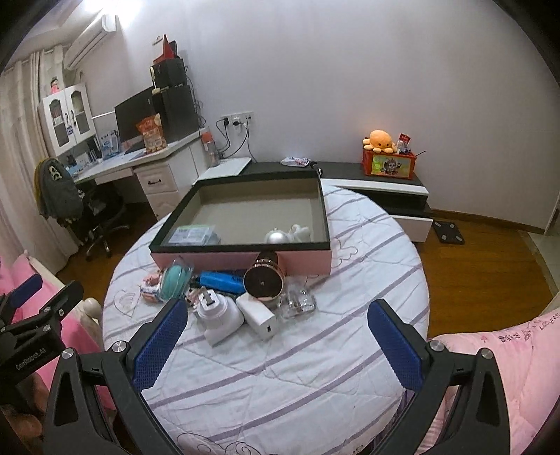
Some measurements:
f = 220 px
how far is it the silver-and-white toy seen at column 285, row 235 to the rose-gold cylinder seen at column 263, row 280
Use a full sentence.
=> From the silver-and-white toy seen at column 285, row 235 to the rose-gold cylinder seen at column 263, row 280 it is 0.094 m.
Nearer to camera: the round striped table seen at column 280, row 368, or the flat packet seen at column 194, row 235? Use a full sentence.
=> In this photo, of the round striped table seen at column 280, row 368 and the flat packet seen at column 194, row 235, the one closer to the camera is the round striped table.
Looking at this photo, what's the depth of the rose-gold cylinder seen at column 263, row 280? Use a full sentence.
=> Relative to the camera, the rose-gold cylinder seen at column 263, row 280 sits at a depth of 0.235 m.
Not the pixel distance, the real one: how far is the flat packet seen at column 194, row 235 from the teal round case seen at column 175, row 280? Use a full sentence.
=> The teal round case seen at column 175, row 280 lies at a distance from the flat packet seen at column 194, row 235 of about 0.103 m.
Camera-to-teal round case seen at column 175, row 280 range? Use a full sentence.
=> The camera sees the teal round case seen at column 175, row 280 at a depth of 0.264 m.
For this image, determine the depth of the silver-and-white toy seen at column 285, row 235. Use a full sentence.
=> The silver-and-white toy seen at column 285, row 235 lies at roughly 0.309 m from the camera.
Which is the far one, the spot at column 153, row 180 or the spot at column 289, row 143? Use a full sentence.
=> Of the spot at column 153, row 180 and the spot at column 289, row 143, the more distant from the viewpoint is the spot at column 289, row 143.
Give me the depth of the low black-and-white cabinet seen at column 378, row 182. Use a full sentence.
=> The depth of the low black-and-white cabinet seen at column 378, row 182 is 1.115 m.
